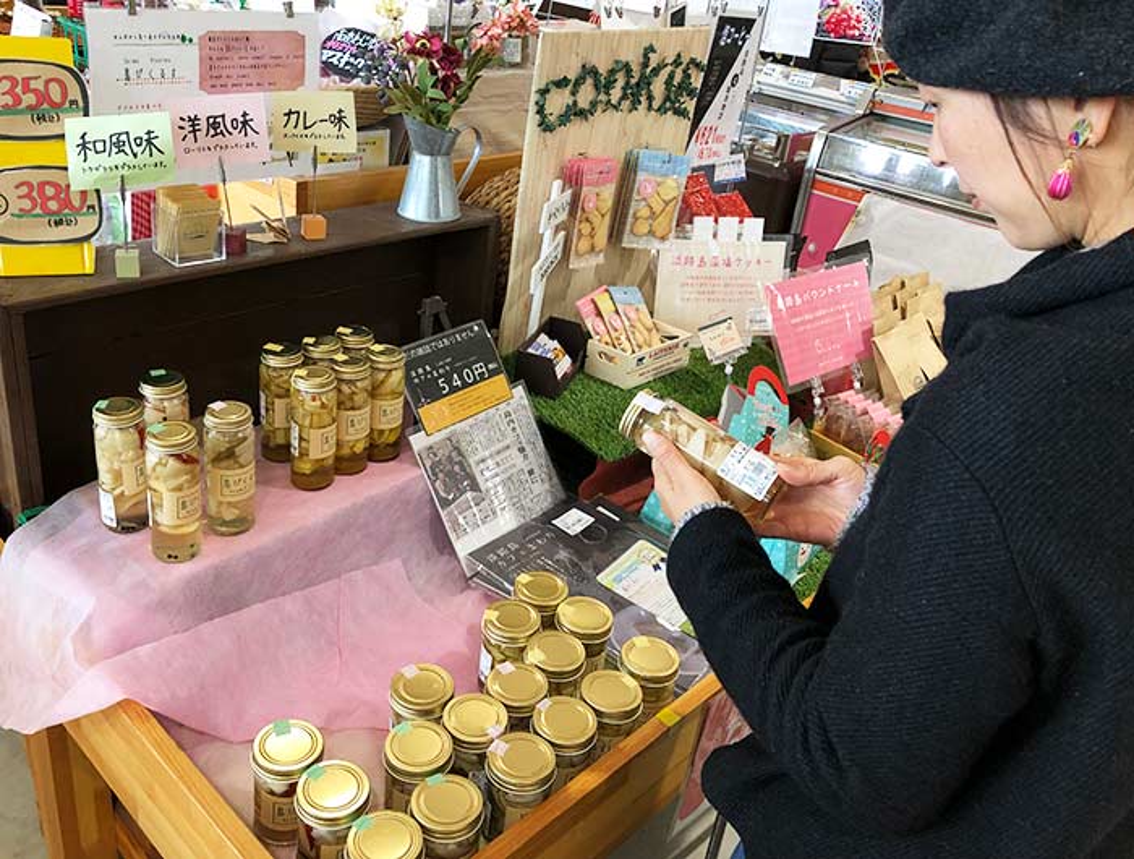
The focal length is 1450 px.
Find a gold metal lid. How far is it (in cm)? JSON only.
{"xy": [285, 749], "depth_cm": 127.7}
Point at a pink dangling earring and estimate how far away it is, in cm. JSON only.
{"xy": [1068, 164], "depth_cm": 92.1}
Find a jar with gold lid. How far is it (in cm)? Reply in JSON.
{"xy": [174, 490], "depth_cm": 137.3}
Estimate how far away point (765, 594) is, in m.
1.056
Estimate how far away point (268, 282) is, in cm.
166.9
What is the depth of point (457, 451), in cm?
166.3
